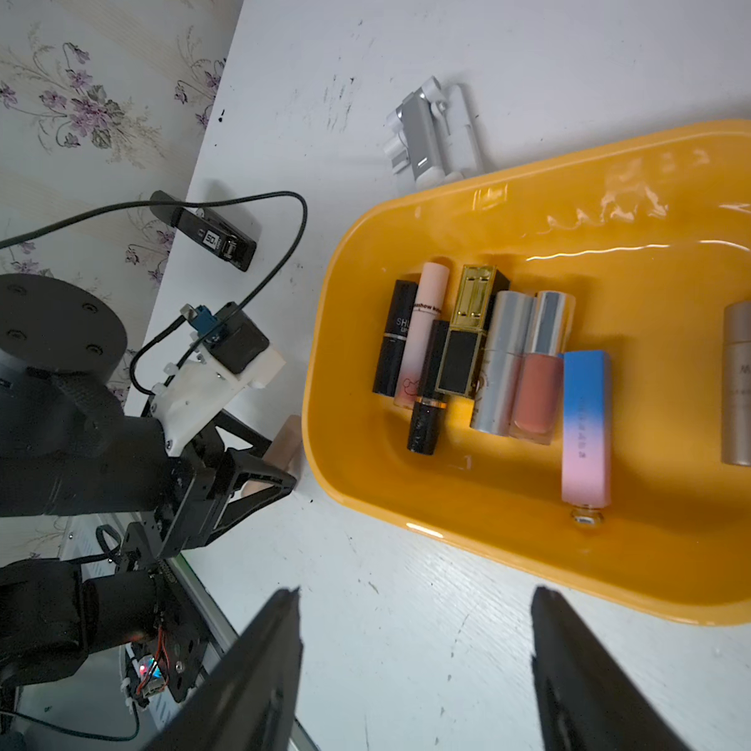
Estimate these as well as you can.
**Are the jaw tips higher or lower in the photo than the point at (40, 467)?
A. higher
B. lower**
B.

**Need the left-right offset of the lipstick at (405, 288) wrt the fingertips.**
Left: 0.3 cm

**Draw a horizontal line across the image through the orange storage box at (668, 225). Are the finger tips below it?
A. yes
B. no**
A.

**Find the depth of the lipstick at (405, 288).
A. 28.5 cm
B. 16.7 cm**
A.

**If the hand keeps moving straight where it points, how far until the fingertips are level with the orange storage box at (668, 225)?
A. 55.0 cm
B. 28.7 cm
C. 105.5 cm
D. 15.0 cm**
D.

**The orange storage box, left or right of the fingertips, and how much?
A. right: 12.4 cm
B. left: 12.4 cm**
A.

